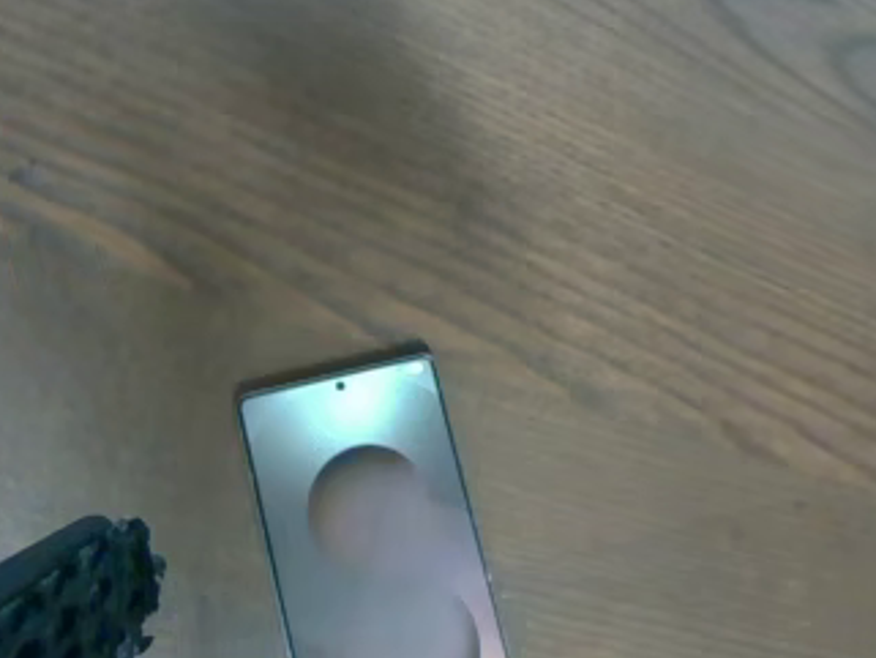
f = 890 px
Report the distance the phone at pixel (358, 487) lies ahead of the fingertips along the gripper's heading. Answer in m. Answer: 0.184
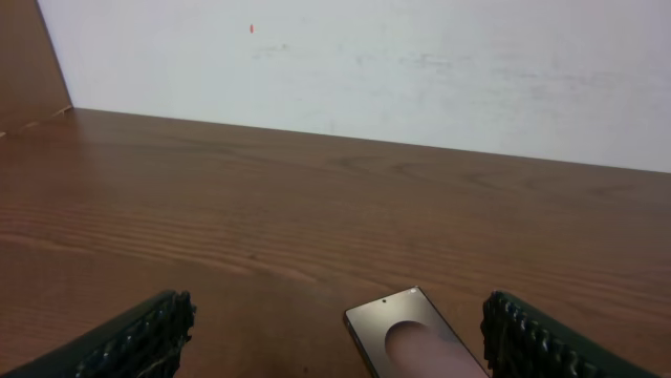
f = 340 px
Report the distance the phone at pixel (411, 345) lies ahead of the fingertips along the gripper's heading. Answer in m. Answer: 0.110
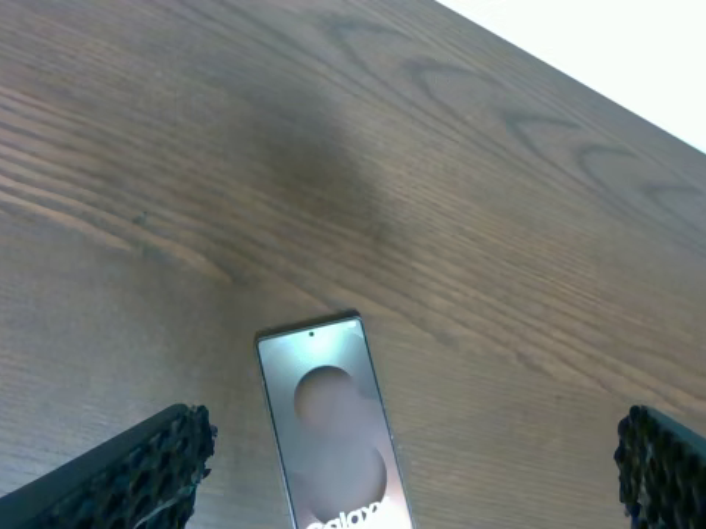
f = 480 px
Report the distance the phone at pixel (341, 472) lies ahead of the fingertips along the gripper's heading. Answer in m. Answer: 0.154
